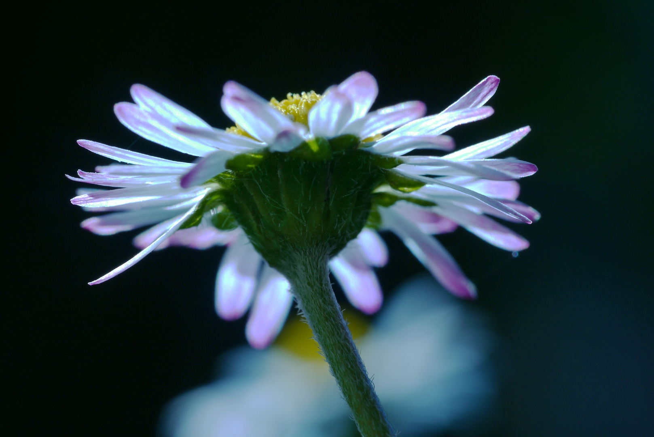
Prompt: The daisy flower at (303,134): how long? Roughly is fine. Tell me briefly.
Response: Looks like 0.02 m.

Prompt: distance camera the daisy flower at (303,134)
Roughly is fine. Tell me briefly.
Response: Close to 0.03 m.

